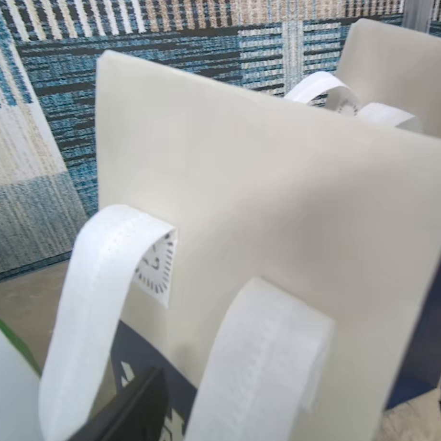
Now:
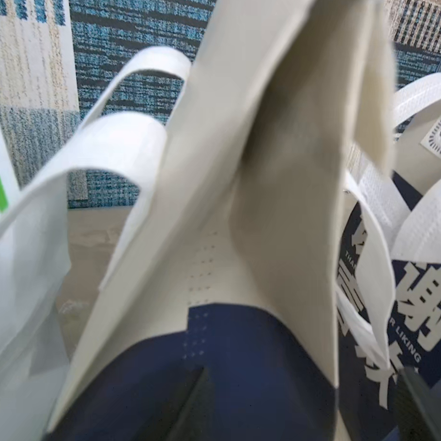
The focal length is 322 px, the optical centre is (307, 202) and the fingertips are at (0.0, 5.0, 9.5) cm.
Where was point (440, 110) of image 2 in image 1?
[337, 101]
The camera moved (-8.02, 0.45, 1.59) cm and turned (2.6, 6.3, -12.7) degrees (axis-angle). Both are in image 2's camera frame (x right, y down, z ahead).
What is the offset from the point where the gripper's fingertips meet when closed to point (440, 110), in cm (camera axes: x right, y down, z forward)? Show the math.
In image 1: (337, 101)
Lens distortion: small
With the camera's turn undone = (337, 101) rotated by (-2.6, -6.3, 12.7) degrees = (321, 122)
Parallax in x = 321 - 440 = -119 px
Pixels from centre = 321 - 307 = 14 px
Depth = (focal length · move right - pixels from centre · move ahead) / parallax = (322 · (-8.02) - 14 · 1.59) / (-119) = (-2582.44 - 22.26) / (-119) = -2604.7 / (-119) = 21.9 cm
Right of the camera ≈ 9.0 cm
Down from the camera ≈ -5.8 cm
Offset = (right, down, depth) - fingertips = (9.0, -5.8, 21.9) - (0.0, 5.0, 9.5) = (9.0, -10.8, 12.4) cm
Would the fingertips close on that exact spot? no
